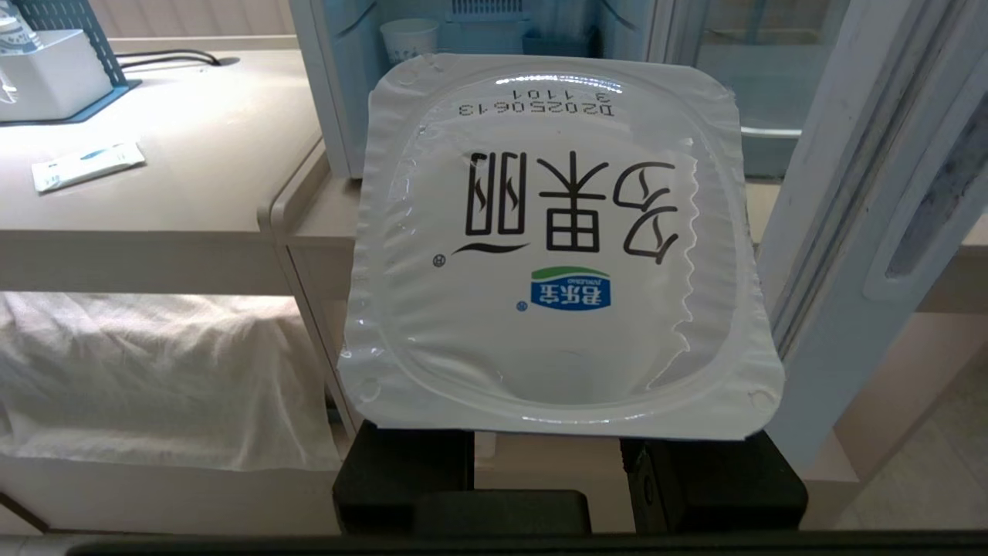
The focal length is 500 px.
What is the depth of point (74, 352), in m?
0.902
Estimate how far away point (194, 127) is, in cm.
77.4
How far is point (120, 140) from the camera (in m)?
0.746
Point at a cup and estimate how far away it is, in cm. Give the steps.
Pixel: (410, 33)
Opposite edges: (385, 44), (437, 30)
Size in the image = sqrt((437 - 385)**2 + (44 - 30)**2) = 54 px
Actual size ~ 6.6 cm
Distance = focal length * actual size / size in the image = 500 * 6.6 / 54 = 61.1 cm
